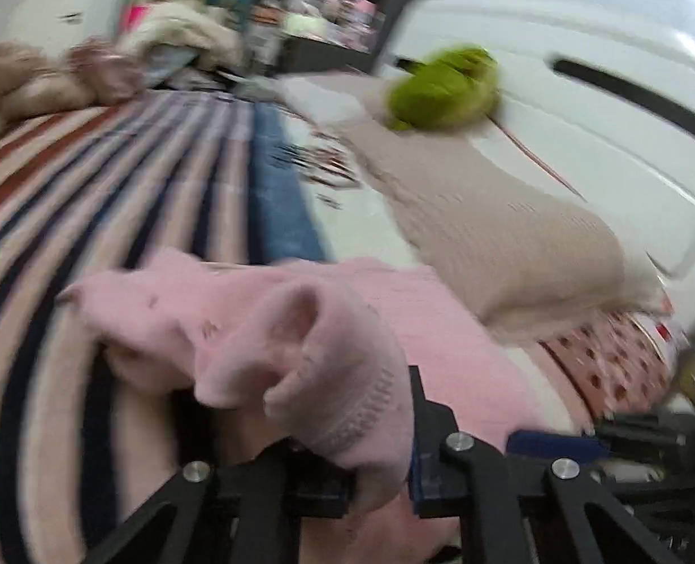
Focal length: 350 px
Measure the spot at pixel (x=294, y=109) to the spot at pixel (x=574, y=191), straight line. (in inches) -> 33.2 in
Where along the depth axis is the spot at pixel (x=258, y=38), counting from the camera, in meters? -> 2.299 m
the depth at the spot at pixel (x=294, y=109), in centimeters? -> 100.2 cm
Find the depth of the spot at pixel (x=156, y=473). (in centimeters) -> 15.2 cm
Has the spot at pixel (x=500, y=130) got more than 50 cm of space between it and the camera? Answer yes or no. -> Yes
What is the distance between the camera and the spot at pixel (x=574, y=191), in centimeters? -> 60.8 cm
